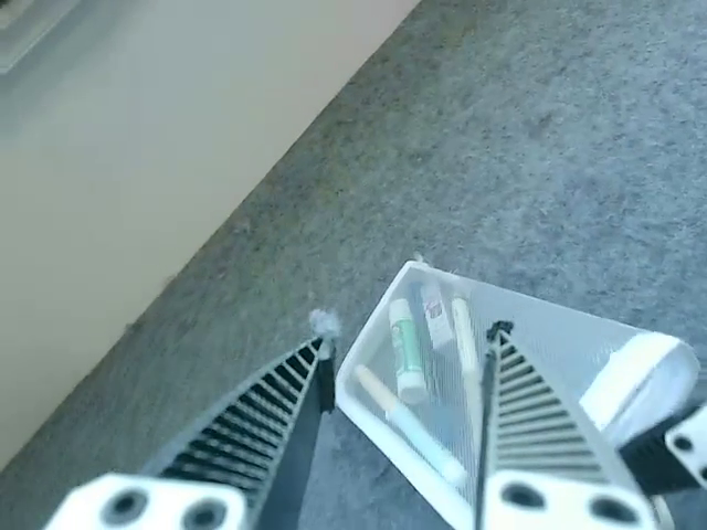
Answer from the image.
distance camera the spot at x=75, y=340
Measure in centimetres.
~50.7 centimetres.
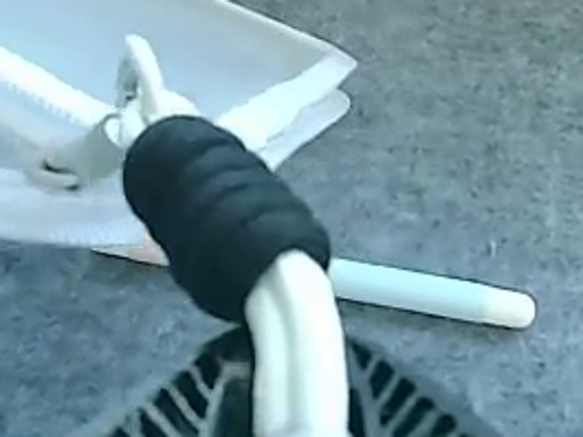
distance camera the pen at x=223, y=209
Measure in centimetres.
~12.2 centimetres.
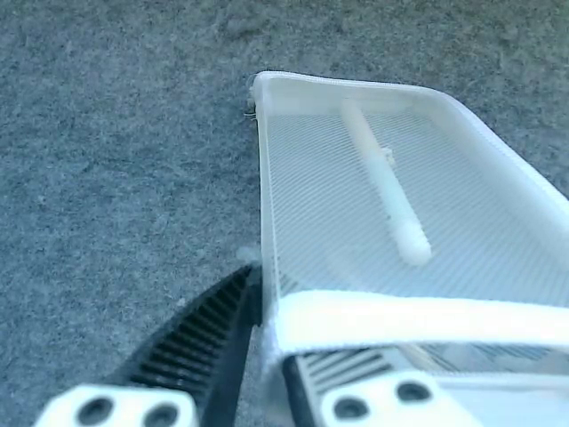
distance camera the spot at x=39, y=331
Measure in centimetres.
~25.0 centimetres.
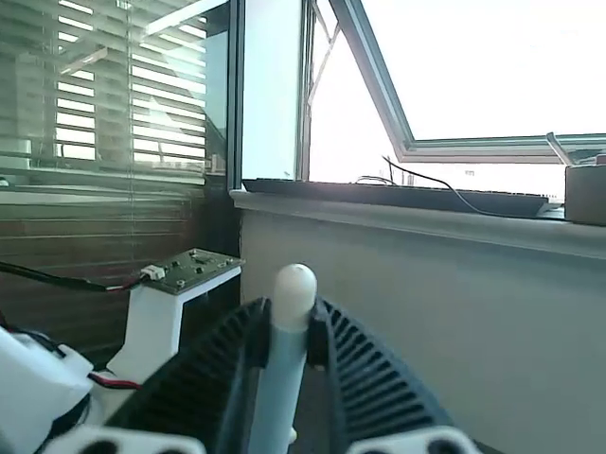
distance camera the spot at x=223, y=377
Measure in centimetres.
~9.2 centimetres.
